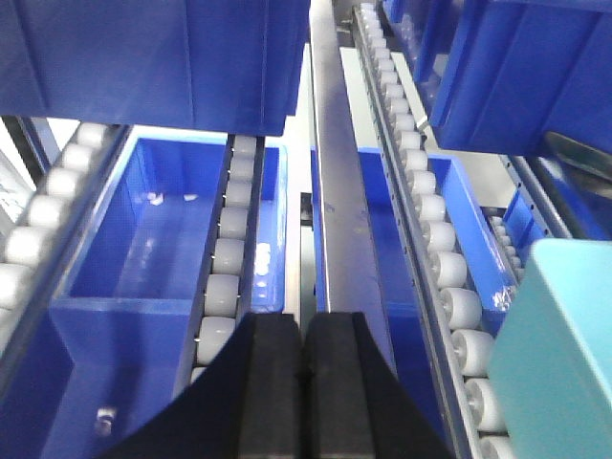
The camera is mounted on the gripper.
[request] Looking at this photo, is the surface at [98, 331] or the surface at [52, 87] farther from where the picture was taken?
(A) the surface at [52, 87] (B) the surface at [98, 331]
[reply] B
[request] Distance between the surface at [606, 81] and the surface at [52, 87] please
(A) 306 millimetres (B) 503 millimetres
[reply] B
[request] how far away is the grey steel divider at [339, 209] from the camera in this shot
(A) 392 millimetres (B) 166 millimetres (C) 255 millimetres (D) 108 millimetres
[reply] A
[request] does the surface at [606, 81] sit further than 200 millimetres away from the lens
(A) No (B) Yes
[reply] B
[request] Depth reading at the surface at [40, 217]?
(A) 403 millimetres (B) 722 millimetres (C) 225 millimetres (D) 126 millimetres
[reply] A
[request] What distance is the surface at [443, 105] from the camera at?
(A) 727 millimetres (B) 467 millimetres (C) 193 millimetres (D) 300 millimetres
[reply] B
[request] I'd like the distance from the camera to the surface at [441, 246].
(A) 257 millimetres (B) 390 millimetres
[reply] B
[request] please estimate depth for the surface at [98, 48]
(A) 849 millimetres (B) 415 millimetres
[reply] B
